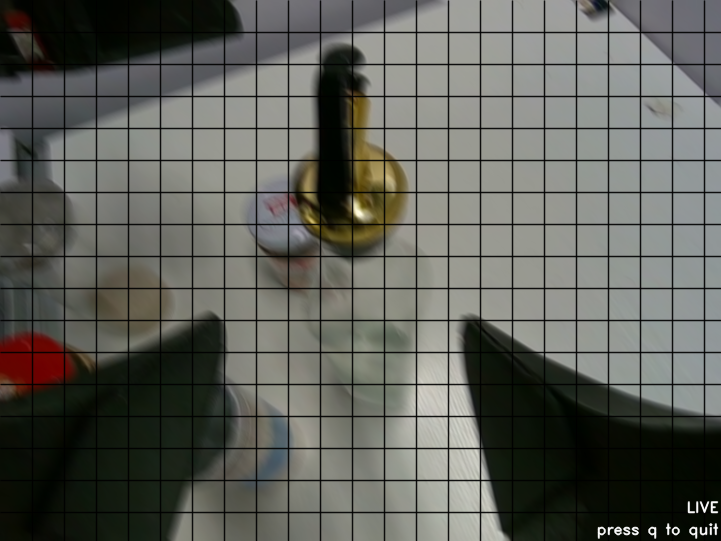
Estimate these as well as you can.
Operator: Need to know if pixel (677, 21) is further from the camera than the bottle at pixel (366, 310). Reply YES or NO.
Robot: YES
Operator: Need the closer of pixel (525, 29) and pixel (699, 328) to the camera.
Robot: pixel (699, 328)
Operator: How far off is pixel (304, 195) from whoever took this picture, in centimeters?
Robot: 13.2 cm
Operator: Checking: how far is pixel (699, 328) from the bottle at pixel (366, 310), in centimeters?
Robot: 32.7 cm
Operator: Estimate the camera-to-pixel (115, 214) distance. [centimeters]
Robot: 46.8 cm
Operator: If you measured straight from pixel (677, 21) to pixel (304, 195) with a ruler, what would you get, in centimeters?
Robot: 56.5 cm
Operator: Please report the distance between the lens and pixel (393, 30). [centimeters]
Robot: 54.6 cm
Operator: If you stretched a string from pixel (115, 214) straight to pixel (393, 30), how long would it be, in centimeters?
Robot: 39.5 cm
